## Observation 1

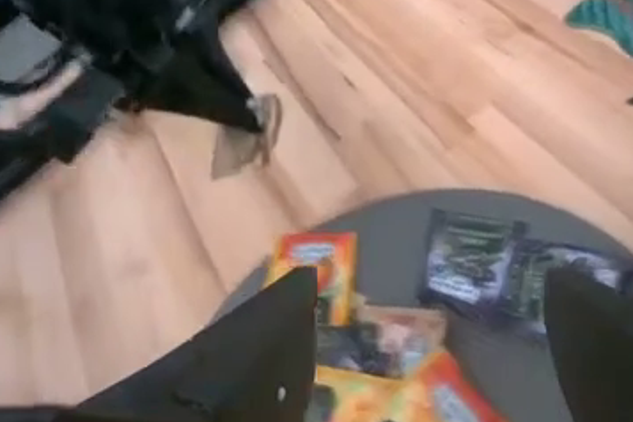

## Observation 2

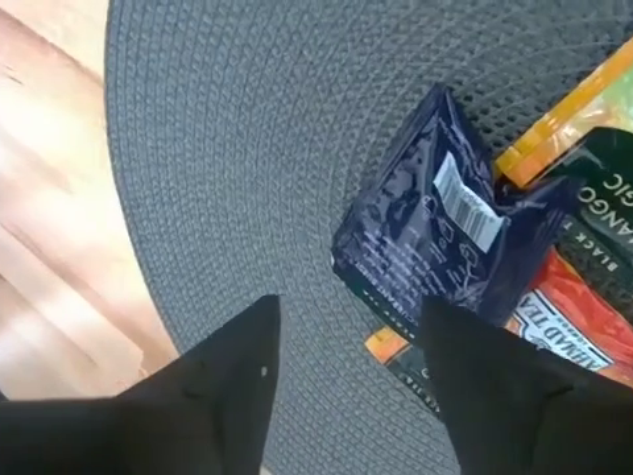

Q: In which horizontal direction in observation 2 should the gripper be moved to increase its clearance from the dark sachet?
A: Left.
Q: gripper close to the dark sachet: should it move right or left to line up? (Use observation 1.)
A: Right.
